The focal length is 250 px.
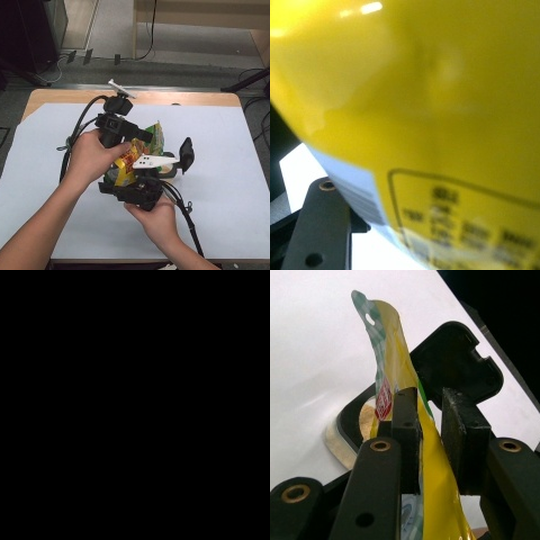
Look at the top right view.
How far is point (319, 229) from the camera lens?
0.068 meters

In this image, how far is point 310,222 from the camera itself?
0.229ft

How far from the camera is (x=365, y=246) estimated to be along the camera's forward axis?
0.752 ft

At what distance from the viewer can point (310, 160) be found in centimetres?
36.3

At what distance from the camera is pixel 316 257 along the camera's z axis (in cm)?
6.2

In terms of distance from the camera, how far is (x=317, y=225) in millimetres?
69

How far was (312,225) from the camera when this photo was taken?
0.069 metres

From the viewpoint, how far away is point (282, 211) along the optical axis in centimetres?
129.0
